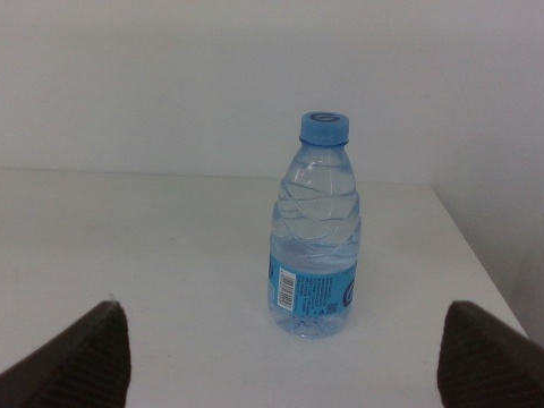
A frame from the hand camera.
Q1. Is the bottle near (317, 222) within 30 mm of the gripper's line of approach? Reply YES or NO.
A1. NO

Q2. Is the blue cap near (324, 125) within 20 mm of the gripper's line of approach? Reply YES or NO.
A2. NO

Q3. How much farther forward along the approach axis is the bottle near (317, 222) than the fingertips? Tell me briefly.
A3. 223 mm from the fingertips.

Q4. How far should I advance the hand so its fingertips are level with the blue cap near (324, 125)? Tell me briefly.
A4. Looks like 224 mm.

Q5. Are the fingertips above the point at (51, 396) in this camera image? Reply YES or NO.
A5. YES.

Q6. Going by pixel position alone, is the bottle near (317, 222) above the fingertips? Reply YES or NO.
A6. YES.

